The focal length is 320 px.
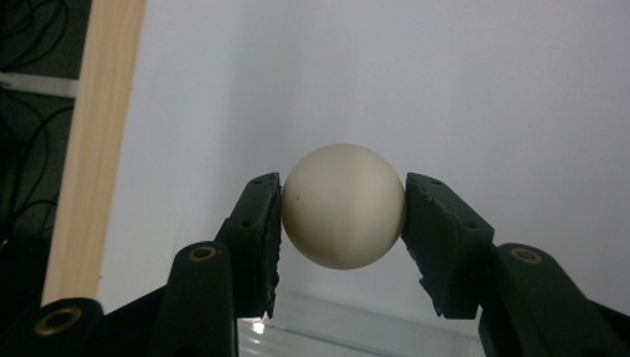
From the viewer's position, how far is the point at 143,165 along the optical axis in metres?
0.321

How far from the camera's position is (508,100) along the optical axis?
0.243 m

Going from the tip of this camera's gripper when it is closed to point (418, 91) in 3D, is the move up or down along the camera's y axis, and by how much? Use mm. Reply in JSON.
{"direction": "up", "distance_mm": 76}

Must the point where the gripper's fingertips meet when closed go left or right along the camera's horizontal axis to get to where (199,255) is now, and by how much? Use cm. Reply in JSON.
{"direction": "left", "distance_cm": 3.5}

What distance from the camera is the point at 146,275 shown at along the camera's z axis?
31.6 centimetres

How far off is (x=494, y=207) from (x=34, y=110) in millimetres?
1628

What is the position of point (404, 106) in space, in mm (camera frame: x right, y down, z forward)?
(75, -58, 262)

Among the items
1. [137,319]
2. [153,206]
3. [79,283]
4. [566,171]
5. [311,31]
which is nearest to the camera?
[137,319]

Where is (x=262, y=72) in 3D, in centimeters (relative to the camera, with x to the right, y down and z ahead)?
(-4.7, -9.6, 29.3)

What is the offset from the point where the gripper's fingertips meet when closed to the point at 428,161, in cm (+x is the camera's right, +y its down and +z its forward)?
(8.1, -2.0, 14.4)

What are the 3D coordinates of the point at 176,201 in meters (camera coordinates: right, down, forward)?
(-0.133, 0.023, 0.311)

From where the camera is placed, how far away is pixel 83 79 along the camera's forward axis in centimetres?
36.4

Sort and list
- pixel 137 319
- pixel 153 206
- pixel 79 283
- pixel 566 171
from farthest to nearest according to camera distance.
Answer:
1. pixel 79 283
2. pixel 153 206
3. pixel 566 171
4. pixel 137 319

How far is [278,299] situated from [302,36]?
233 millimetres

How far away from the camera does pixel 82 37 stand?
121.8 cm

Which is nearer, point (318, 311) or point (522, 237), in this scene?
point (522, 237)

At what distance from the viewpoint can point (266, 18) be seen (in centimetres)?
29.4

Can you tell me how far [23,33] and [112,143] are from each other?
1.438 meters

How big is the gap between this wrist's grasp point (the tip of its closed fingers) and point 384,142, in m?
0.163

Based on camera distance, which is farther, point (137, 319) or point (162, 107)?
point (162, 107)

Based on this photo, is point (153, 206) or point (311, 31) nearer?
point (311, 31)

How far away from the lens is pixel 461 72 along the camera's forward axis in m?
0.252

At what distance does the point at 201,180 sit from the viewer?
305mm

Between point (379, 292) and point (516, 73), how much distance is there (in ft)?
0.657

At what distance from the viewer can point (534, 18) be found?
0.241 m

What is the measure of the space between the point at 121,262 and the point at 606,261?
1.360ft

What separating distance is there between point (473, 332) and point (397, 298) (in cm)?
6.0
